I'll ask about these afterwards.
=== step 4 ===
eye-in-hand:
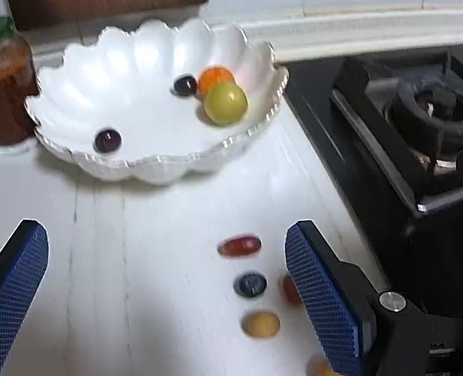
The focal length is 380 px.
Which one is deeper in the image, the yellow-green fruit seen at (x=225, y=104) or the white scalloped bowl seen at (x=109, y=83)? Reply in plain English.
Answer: My answer is the white scalloped bowl.
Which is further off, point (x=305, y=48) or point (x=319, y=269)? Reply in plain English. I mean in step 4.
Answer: Point (x=305, y=48) is deeper.
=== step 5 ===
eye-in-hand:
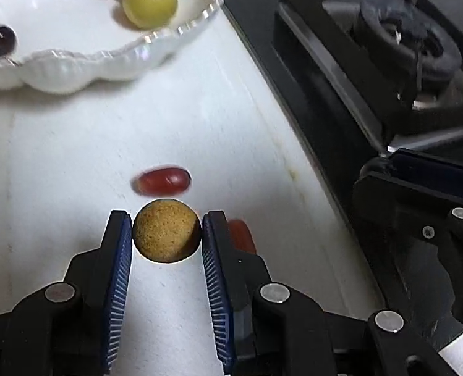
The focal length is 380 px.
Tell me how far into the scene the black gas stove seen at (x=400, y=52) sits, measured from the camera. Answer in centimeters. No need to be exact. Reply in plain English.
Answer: 29 centimetres or so.
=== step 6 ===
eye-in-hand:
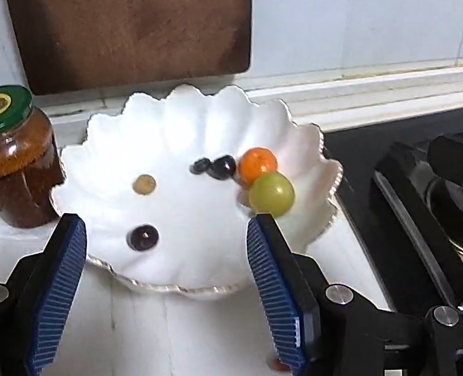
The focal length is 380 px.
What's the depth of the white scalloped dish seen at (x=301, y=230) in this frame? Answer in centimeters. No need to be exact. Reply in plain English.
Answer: About 36 centimetres from the camera.
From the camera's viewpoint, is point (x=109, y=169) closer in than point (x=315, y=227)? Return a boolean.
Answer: False
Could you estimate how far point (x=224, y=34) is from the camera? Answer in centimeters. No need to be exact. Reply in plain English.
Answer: Approximately 40 centimetres.
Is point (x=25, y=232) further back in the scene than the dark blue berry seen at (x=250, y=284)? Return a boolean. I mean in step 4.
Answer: False
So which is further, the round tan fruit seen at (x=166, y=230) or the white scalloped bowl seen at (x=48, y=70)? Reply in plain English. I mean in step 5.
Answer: The white scalloped bowl.
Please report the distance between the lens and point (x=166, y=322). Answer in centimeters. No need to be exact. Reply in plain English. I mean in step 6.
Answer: Approximately 33 centimetres.
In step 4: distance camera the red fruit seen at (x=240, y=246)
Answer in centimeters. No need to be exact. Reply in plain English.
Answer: 31 centimetres.
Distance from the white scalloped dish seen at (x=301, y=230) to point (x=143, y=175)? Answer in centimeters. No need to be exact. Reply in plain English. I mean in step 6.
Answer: That's roughly 18 centimetres.
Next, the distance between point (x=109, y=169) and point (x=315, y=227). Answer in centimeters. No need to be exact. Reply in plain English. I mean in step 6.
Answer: Roughly 23 centimetres in a straight line.
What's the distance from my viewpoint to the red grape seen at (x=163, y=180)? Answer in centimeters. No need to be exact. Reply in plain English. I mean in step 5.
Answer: About 23 centimetres.
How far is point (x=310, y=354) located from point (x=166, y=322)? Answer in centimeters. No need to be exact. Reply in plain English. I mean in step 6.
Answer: My estimate is 28 centimetres.
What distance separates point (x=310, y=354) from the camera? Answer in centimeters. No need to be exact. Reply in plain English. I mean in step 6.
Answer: Approximately 8 centimetres.
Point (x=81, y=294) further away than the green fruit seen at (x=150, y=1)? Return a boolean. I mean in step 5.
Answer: False
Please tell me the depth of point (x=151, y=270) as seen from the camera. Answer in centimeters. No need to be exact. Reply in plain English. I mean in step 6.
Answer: Its depth is about 35 centimetres.
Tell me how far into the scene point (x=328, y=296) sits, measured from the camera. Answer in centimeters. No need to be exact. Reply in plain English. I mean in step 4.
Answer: Looks like 9 centimetres.
